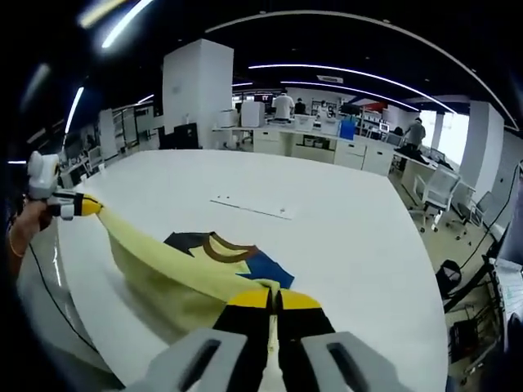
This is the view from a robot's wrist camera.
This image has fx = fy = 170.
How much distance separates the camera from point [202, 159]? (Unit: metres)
Around 0.98 metres.
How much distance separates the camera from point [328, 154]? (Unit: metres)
Around 4.04 metres.
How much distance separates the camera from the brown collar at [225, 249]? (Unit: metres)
Around 0.38 metres.
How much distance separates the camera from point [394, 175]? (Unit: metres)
Around 3.48 metres.
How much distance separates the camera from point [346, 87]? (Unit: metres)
Around 4.63 metres.
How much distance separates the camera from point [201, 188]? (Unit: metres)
Around 0.65 metres.
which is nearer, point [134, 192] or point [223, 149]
Point [134, 192].
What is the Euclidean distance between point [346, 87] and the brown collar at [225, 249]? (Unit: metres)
Around 6.81 metres.
